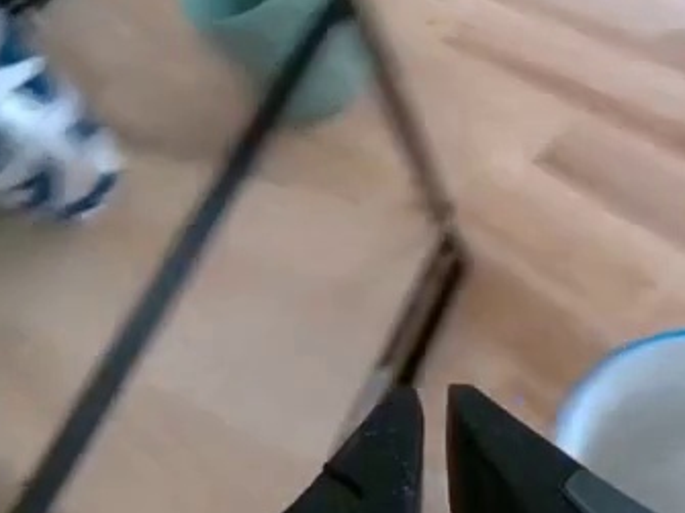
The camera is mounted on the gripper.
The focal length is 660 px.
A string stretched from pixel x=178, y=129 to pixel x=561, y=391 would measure 332 mm.
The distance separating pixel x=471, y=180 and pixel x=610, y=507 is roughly 323 mm.
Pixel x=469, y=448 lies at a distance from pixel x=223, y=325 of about 261 mm.
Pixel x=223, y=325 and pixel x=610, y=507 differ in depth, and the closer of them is pixel x=610, y=507.
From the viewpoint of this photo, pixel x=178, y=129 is 495 mm away.
